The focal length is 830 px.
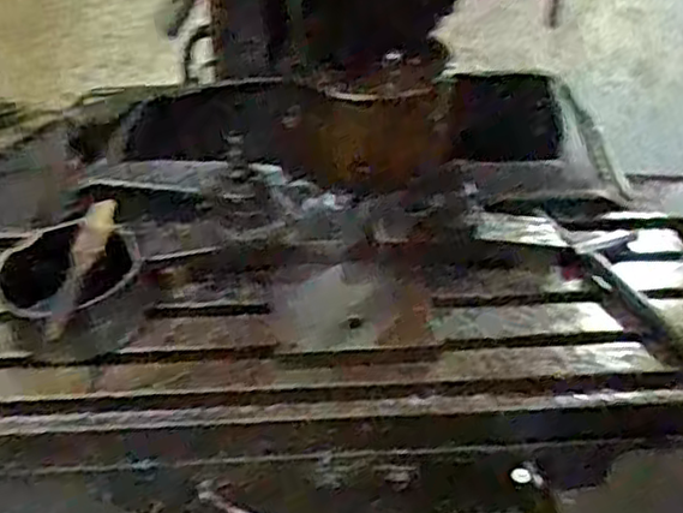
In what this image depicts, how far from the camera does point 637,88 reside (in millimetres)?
1991

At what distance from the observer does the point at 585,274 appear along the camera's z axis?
2.382 ft

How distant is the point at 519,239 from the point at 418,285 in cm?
10.6

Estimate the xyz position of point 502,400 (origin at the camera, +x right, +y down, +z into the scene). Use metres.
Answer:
(0.125, 0.112, 0.646)

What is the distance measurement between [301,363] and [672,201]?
1934mm

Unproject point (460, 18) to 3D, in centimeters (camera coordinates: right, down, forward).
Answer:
(24.8, -49.6, 177.6)

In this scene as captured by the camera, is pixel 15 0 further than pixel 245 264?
Yes

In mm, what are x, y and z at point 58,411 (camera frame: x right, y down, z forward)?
(-214, 117, 622)

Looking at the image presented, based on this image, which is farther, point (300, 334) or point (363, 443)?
point (300, 334)

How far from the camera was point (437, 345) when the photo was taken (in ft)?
2.175

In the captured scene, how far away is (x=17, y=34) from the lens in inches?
69.26

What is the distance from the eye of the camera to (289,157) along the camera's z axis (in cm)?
70.8

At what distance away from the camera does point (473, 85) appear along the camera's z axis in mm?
947

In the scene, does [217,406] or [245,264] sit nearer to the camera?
[217,406]

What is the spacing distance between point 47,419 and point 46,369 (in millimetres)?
51

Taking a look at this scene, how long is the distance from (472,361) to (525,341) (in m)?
0.053

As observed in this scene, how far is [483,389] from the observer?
2.134 ft

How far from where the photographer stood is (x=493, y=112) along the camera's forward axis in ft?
3.047

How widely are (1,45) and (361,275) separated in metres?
1.377

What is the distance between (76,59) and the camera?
1.780 m

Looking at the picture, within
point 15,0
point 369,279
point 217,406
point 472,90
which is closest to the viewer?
point 217,406

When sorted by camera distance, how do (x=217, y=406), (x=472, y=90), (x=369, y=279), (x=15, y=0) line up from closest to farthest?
(x=217, y=406), (x=369, y=279), (x=472, y=90), (x=15, y=0)

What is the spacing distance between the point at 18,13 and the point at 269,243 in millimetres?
1294
